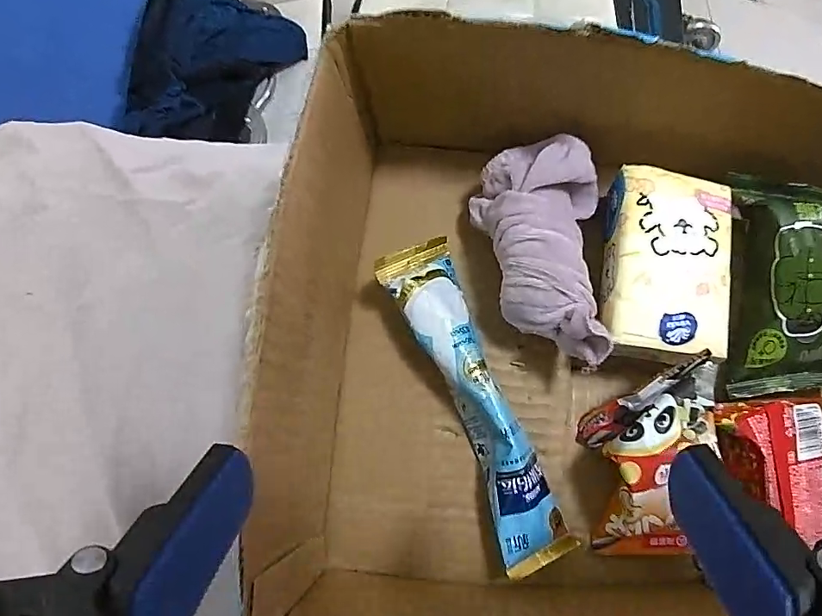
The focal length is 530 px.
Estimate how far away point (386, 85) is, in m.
0.242
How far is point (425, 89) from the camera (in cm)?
24.3
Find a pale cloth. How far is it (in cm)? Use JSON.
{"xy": [22, 314], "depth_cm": 26.4}
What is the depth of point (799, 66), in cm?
121.0
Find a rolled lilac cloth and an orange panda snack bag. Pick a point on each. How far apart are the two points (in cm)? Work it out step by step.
Rolled lilac cloth: pixel (537, 245), depth: about 24.2 cm
Orange panda snack bag: pixel (636, 486), depth: about 21.6 cm
Offset across the image: about 11.7 cm
Depth offset = 24.2 - 21.6 = 2.6 cm
Total distance = sqrt(offset across the image^2 + depth offset^2) = sqrt(11.7^2 + 2.6^2) = 12.0 cm
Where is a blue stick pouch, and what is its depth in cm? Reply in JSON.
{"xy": [481, 400], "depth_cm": 24.1}
